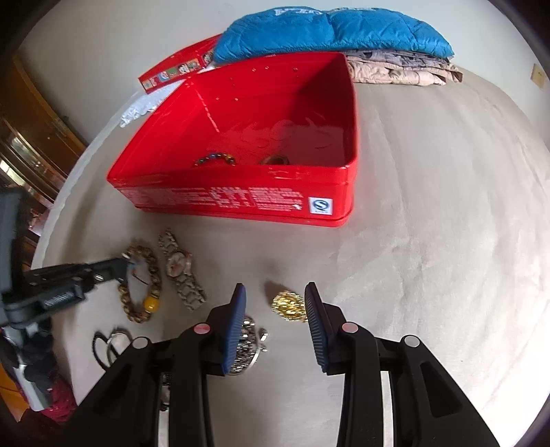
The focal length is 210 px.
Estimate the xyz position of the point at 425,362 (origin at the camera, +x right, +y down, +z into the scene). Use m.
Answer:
(0.055, 0.047, 0.052)

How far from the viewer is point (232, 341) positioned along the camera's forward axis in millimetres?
76

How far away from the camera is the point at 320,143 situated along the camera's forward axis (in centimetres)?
20.9

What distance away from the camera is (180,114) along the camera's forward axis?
0.269 metres

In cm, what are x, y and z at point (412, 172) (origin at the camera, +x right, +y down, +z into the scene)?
(13.6, -6.1, 17.0)

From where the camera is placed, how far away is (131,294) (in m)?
0.181

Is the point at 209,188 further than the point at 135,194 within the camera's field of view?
No

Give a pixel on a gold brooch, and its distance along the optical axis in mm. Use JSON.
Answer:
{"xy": [289, 305], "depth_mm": 143}

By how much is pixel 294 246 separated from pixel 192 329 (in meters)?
0.108

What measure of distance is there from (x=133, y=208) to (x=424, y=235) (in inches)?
13.00

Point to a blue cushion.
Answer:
(329, 31)

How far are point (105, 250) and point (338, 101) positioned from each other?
380mm

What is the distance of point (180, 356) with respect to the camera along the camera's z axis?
59mm

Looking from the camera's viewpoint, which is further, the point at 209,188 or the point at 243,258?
the point at 243,258

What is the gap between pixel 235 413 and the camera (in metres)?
0.116

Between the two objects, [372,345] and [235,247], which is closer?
[372,345]

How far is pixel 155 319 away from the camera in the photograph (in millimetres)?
164

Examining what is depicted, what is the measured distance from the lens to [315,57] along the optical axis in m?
0.209

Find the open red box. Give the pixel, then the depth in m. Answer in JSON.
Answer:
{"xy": [240, 203], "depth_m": 0.163}

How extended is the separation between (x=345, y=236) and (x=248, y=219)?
0.085 m
